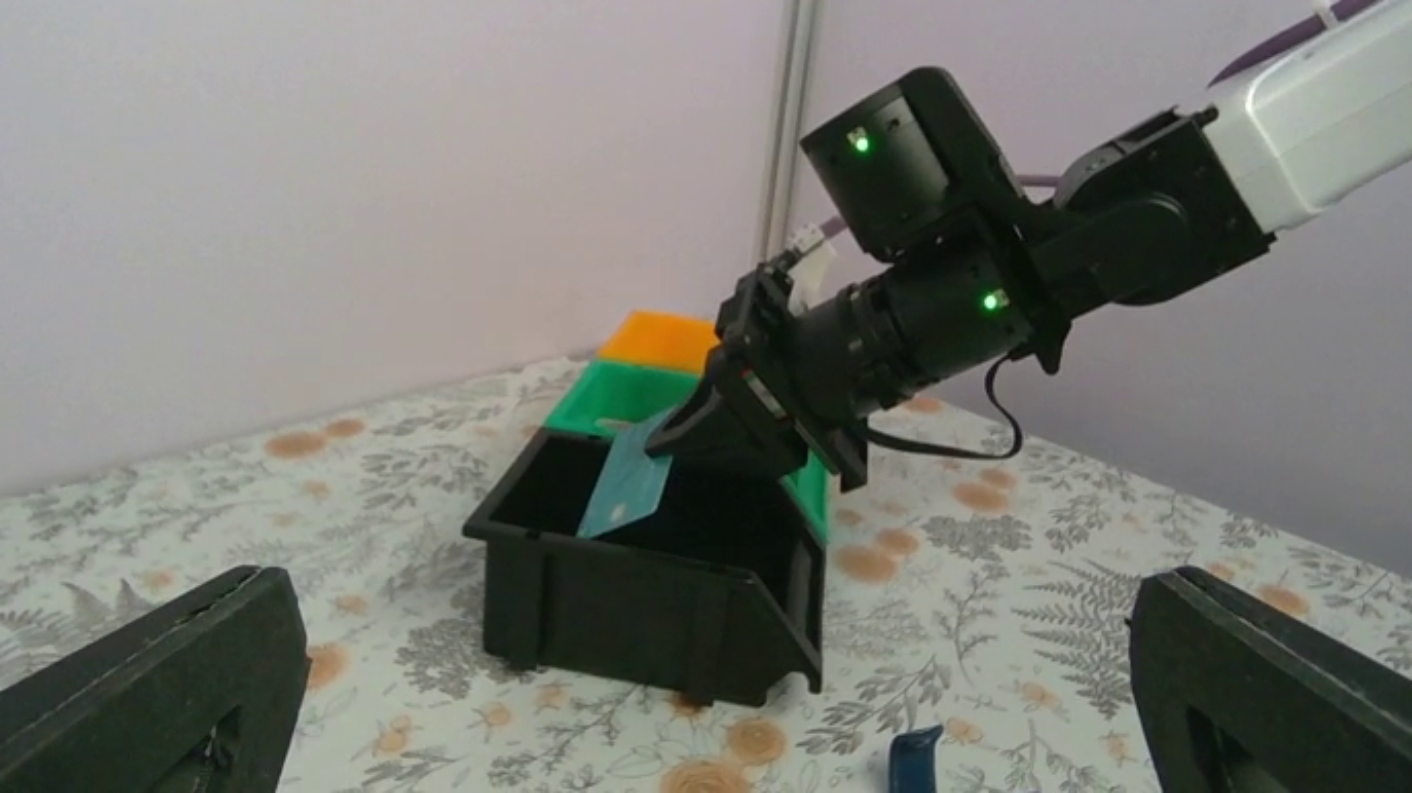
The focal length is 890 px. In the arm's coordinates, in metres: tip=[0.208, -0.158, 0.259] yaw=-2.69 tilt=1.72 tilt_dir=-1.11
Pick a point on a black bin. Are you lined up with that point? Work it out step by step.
Black bin: pixel (671, 607)
Going straight down, the gripper lands: below the picture
Offset right in the picture ≈ -0.004 m
Offset up in the picture ≈ 0.280 m
Picture right, in the arm's axes = (cos(yaw), sin(yaw)) = (cos(-2.69), sin(-2.69)) = (-0.900, -0.436)
Picture up, in the arm's axes = (-sin(yaw), cos(yaw)) = (0.436, -0.900)
Move = offset right × picture right + offset up × picture up = -0.004 × (-0.900, -0.436) + 0.280 × (0.436, -0.900) = (0.126, -0.250) m
Target = tip + move = (0.208, -0.158) + (0.126, -0.250) = (0.334, -0.408) m
Length of the move = √(0.126² + (-0.250)²) = 0.280 m
Lined up (within 0.02 m)? 0.280 ≥ 0.02, so no
